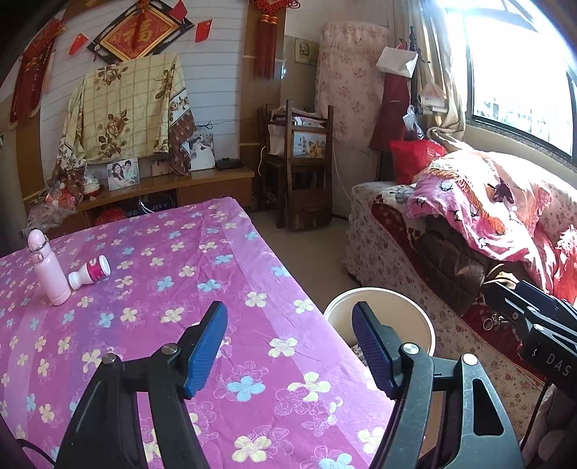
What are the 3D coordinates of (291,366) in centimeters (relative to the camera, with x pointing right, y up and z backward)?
(0.4, -15.5, -26.1)

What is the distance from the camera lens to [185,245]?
511 mm

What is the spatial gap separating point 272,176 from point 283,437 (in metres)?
1.627

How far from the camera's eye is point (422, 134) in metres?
1.018

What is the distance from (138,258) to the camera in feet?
1.472

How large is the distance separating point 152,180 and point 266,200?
0.941 m

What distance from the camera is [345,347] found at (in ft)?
0.955

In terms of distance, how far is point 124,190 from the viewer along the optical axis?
1.151 metres

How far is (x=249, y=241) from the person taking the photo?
54.5 centimetres

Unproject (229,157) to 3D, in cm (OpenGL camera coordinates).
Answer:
(-47.4, 72.8, -163.8)

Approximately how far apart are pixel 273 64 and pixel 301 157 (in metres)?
0.898

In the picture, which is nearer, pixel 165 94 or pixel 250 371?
pixel 250 371

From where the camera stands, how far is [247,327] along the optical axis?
1.033 feet

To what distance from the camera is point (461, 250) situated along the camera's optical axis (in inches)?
21.07

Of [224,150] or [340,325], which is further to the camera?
[224,150]

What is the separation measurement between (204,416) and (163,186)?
1400mm

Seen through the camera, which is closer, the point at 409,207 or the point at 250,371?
the point at 250,371
